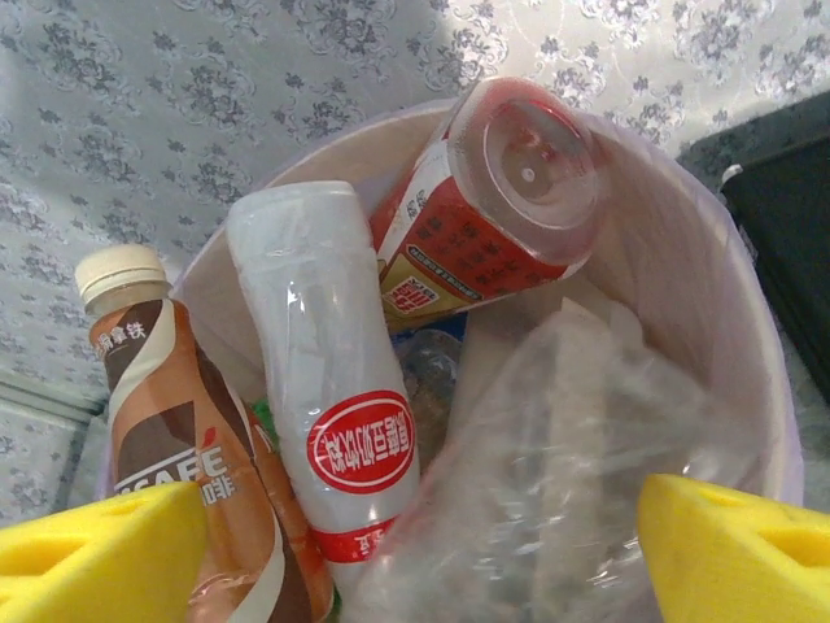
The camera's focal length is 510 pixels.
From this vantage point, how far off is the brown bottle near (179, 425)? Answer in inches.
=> Roughly 7.1 inches.
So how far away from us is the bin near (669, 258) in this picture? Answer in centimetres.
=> I'd say 18.2 centimetres.
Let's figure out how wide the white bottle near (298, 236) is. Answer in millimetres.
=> Around 50 millimetres across.
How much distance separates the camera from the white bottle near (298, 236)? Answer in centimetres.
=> It's 18.9 centimetres away.
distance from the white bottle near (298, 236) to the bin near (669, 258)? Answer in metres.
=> They're about 0.136 metres apart.
